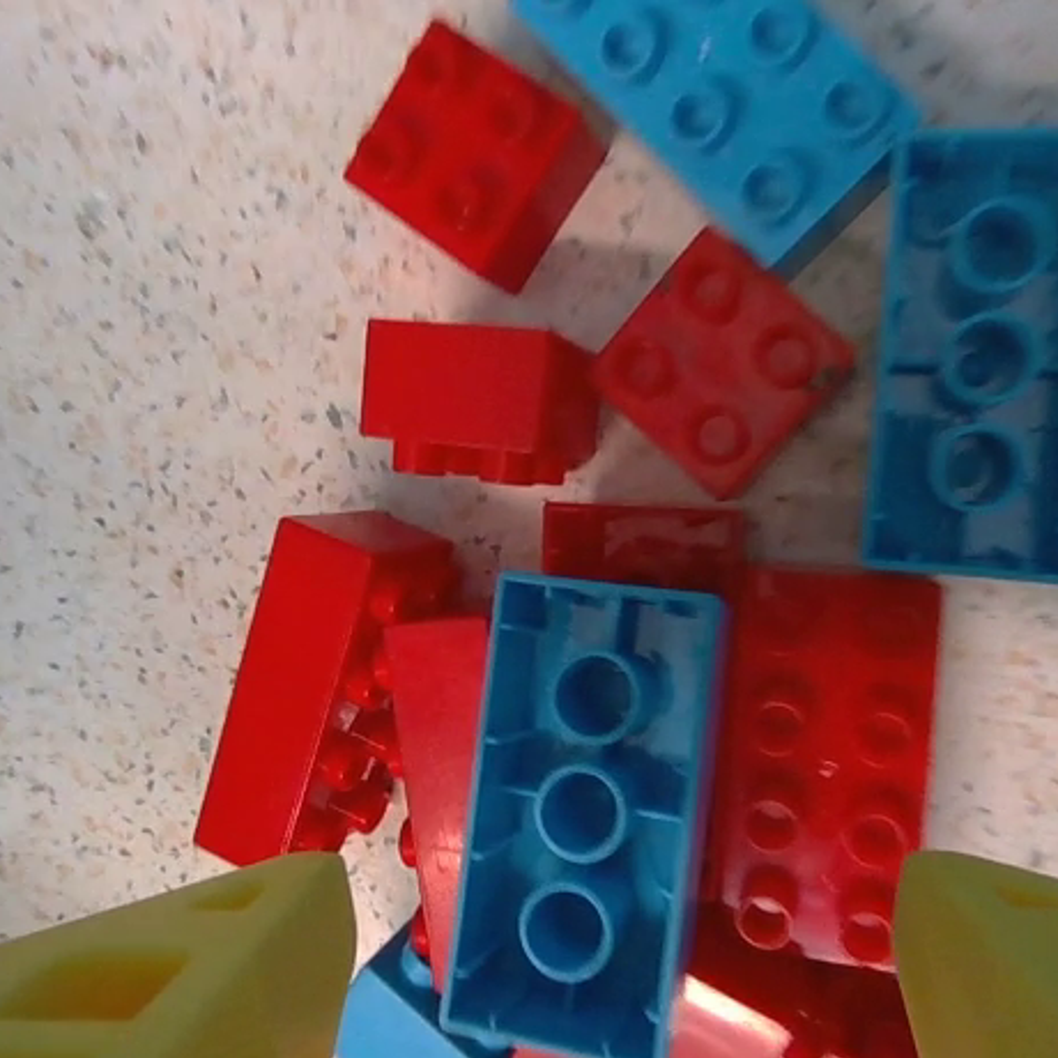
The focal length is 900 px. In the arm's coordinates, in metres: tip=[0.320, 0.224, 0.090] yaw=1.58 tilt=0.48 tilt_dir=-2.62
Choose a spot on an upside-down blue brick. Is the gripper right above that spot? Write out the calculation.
Upside-down blue brick: at (583, 803)
Spot straight below the gripper: (677, 802)
Error right in the picture ≈ -0.013 m
Error up in the picture ≈ -0.001 m
Picture right, in the arm's axes = (cos(yaw), sin(yaw)) = (cos(1.58), sin(1.58)) = (-0.009, 1.000)
Picture up, in the arm's axes = (-sin(yaw), cos(yaw)) = (-1.000, -0.009)
Move = error right · picture right + error up · picture up = -0.013 · (-0.009, 1.000) + (-0.001) · (-1.000, -0.009) = (0.001, -0.013) m
Target = tip + move = (0.320, 0.224) + (0.001, -0.013) = (0.321, 0.211) m
Distance to move = √(0.001² + (-0.013)²) = 0.013 m
Lined up (within 0.02 m)? 0.013 < 0.02, so yes
